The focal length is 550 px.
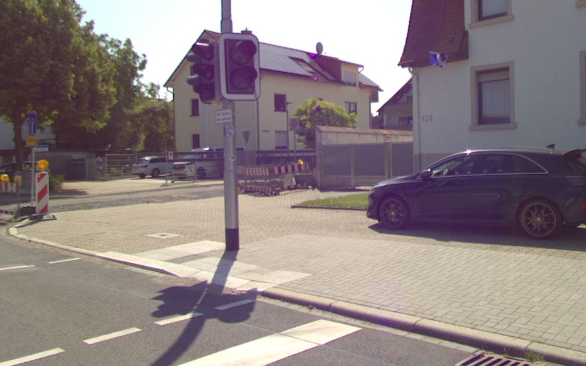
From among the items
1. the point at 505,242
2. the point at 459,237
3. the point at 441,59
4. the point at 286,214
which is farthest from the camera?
the point at 441,59

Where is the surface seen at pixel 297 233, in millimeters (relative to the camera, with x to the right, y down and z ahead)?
(98, 936, 10486)

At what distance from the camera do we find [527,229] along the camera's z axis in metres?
8.46

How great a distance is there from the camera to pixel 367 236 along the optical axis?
32.3 ft

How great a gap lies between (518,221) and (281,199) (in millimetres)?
11020

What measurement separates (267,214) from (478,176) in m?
6.06

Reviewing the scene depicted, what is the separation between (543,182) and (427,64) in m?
9.85

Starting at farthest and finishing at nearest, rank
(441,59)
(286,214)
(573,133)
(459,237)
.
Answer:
(441,59) > (573,133) > (286,214) > (459,237)

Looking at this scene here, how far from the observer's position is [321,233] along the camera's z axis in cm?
1031

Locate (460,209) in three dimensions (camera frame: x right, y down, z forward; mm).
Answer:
(2852, 426, 9233)

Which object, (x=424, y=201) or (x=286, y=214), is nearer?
(x=424, y=201)

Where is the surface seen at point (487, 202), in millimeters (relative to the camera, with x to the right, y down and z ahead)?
(3211, 312, 8918)

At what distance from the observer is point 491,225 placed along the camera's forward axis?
29.3ft

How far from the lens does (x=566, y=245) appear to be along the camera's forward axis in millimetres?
7862

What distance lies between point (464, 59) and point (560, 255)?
1071 cm

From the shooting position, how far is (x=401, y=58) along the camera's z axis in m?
18.3

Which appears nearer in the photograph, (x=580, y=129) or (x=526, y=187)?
(x=526, y=187)

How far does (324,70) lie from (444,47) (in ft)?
110

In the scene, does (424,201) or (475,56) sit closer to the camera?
(424,201)

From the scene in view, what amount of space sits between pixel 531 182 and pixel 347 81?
42523 mm

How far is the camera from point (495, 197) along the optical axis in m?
8.85

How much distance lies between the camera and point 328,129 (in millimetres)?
22735

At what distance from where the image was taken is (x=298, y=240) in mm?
9681
